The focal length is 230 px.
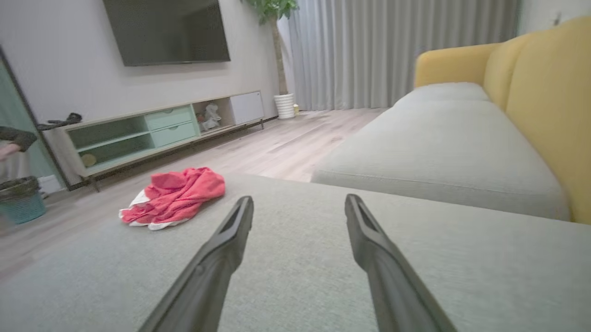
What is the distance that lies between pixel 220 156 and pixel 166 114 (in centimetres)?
58.3

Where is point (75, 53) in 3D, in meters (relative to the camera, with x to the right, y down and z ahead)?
(-1.683, -0.997, 1.636)

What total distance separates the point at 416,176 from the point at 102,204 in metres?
1.794

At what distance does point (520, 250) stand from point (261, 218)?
318 mm

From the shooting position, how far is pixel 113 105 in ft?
6.232

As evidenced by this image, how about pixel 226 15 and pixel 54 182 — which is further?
pixel 226 15

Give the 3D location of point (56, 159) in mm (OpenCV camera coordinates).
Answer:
(-1787, -184, 1621)

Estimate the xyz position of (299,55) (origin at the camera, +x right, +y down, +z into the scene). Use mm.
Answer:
(64, -2187, 3831)

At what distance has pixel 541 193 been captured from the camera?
0.409 metres

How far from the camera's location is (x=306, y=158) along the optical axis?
68.94 inches

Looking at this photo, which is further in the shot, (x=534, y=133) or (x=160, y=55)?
(x=160, y=55)

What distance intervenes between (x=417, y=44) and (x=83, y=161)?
3.832m

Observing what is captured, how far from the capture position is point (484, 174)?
0.462 m

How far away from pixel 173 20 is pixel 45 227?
2.070m

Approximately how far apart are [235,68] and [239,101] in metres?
0.625

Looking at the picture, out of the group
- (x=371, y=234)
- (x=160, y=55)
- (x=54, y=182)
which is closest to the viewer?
(x=371, y=234)

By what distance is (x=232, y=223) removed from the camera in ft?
0.307

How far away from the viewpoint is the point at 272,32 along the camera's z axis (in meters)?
3.280

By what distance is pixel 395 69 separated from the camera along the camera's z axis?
3.223 meters

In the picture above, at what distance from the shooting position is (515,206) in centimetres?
41.5

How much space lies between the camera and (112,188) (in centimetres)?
170.2

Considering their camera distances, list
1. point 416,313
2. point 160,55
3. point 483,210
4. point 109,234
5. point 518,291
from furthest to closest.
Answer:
point 160,55 > point 109,234 > point 483,210 > point 518,291 > point 416,313

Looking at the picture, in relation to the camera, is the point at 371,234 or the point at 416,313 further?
the point at 371,234
